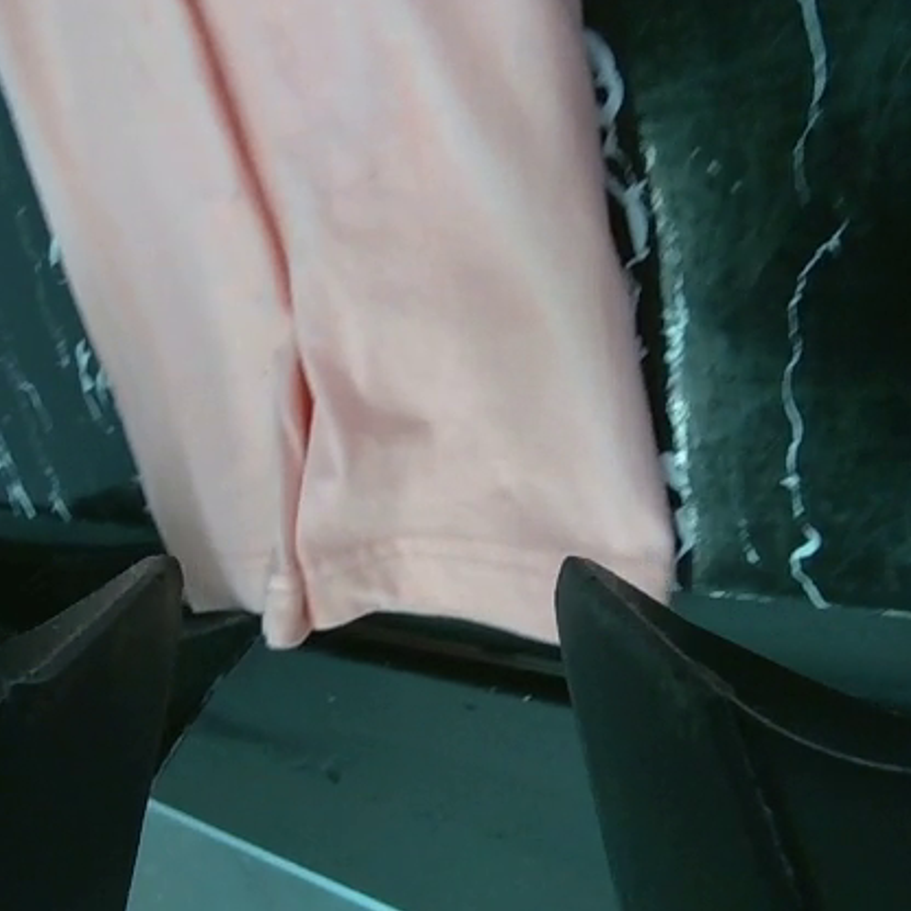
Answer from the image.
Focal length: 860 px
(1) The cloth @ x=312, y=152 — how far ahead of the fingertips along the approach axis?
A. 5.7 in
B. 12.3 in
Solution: A
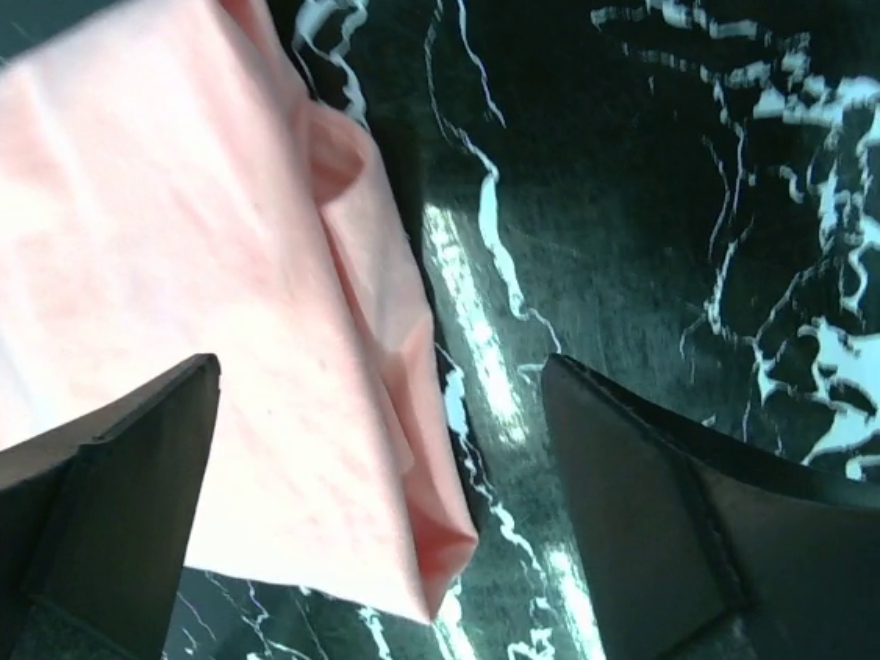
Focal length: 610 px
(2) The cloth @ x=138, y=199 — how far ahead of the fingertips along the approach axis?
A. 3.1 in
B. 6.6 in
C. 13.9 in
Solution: A
